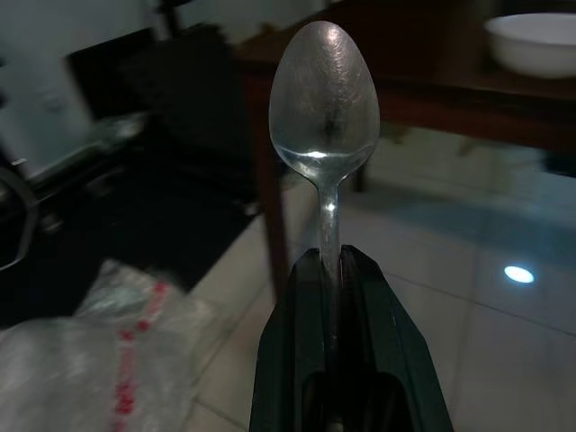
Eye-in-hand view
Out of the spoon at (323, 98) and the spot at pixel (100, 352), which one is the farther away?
The farther one is the spot at pixel (100, 352).
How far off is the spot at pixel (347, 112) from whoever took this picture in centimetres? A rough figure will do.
It's roughly 12 centimeters from the lens.
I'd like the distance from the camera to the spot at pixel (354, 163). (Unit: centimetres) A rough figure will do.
Approximately 12 centimeters.
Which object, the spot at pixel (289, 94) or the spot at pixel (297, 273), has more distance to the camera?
The spot at pixel (289, 94), it's more distant.
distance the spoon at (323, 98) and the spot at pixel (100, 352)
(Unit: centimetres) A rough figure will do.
It comes to 72 centimeters.
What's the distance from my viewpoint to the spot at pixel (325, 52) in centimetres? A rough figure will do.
Maybe 12 centimeters.
